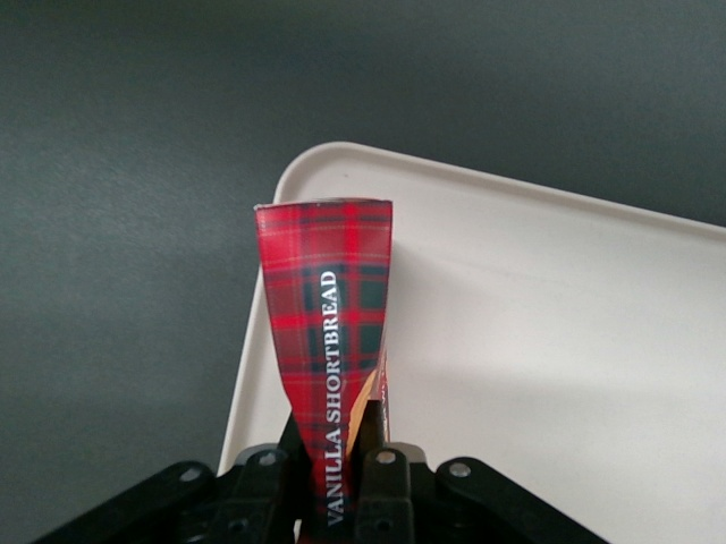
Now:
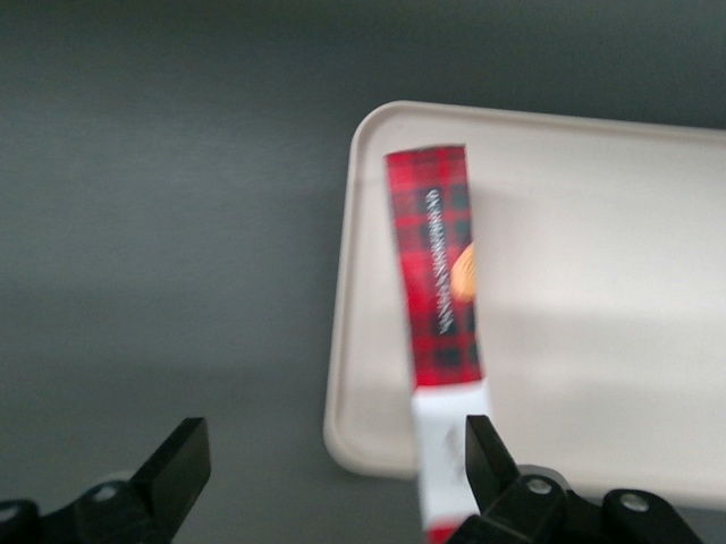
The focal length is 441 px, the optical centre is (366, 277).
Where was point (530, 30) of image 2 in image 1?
[514, 79]
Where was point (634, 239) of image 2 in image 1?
[634, 348]
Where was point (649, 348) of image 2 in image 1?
[653, 495]
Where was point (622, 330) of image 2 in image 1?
[619, 468]
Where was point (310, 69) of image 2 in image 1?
[231, 89]
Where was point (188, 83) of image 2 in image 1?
[56, 84]
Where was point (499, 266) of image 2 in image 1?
[464, 372]
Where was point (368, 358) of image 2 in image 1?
hidden
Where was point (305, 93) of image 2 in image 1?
[221, 118]
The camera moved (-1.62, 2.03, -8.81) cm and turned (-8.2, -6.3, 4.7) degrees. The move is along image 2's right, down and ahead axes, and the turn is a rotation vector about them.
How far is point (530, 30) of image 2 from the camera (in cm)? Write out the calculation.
Match in image 1: (514, 79)
Lens distortion: small
Corrected for the turn = (514, 79) rotated by (8.2, 6.3, -4.7) degrees = (564, -30)
Disparity in y = -30 - 30 = -60 px
Pixels from centre = -30 - 277 = -307 px
Depth = (focal length · move down - pixels from centre · move ahead) / disparity = (441 · 2.03 - (-307) · (-8.81)) / (-60) = (895.23 - 2704.67) / (-60) = -1809.44 / (-60) = 30.2 cm
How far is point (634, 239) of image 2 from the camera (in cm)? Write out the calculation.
Match in image 1: (634, 348)
Lens distortion: small
Corrected for the turn = (634, 348) rotated by (8.2, 6.3, -4.7) degrees = (705, 262)
Disparity in x = 705 - 634 = 71 px
Pixels from centre = 705 - 366 = 339 px
Depth = (focal length · move right - pixels from centre · move ahead) / disparity = (441 · (-1.62) - 339 · (-8.81)) / 71 = (-714.42 - (-2986.59)) / 71 = 2272.17 / 71 = 32.0 cm
